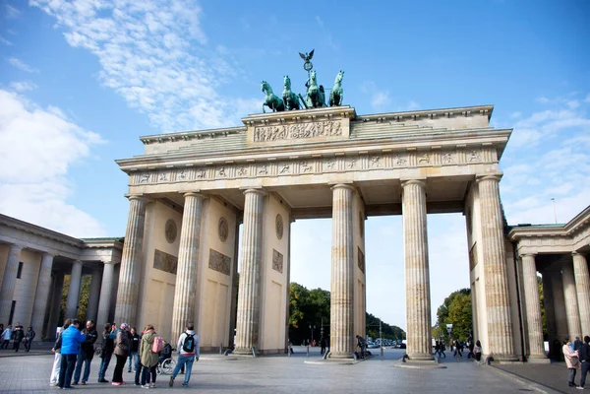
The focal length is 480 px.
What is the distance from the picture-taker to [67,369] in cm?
1242

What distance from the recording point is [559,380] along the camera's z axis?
1666 centimetres

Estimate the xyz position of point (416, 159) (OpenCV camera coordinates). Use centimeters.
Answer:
(779, -243, 3078)

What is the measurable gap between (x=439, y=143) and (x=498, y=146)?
11.6 ft

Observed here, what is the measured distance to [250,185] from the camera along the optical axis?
1310 inches

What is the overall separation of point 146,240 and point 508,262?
25206mm

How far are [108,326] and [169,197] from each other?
2280 cm

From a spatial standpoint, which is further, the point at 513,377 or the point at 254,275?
the point at 254,275

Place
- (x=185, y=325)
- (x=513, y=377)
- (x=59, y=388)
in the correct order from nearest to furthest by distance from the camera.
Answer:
(x=59, y=388) → (x=513, y=377) → (x=185, y=325)

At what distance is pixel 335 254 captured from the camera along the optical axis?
3028cm

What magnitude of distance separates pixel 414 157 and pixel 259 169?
34.6 feet

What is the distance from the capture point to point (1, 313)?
32.3 metres

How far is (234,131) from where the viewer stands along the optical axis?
35.8 m

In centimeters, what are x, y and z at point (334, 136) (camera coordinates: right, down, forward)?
(273, -414, 3288)

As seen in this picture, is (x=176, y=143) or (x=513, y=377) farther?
(x=176, y=143)

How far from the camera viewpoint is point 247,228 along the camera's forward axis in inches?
1278

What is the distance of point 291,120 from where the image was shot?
112ft

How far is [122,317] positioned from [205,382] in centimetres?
2032

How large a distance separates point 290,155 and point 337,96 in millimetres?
6078

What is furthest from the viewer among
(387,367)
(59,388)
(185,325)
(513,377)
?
(185,325)

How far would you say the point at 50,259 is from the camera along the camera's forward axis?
3684 centimetres

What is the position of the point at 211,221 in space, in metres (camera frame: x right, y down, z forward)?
(-6.21, 1.80, 35.88)

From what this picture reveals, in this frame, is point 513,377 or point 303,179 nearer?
point 513,377
